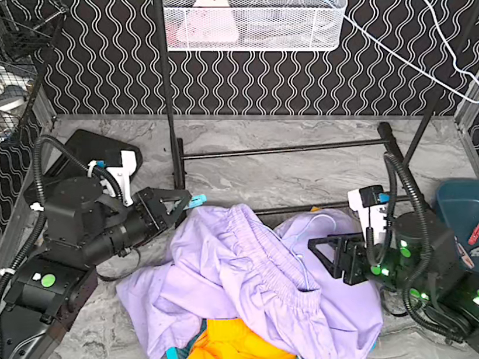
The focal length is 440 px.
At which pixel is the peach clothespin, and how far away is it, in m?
(465, 258), 0.943 m
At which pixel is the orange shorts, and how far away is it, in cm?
(228, 357), 78.5 cm
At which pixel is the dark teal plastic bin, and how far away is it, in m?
(464, 205), 1.054 m
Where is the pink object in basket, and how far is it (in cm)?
(211, 19), 88.2 cm
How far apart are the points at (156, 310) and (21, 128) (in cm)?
39.7
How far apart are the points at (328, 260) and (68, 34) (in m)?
0.82
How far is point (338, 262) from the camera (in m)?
0.65
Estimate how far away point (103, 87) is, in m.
1.20
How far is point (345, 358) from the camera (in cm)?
71.4
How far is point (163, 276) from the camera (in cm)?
81.7
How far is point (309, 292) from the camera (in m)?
0.77
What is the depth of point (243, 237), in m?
0.85
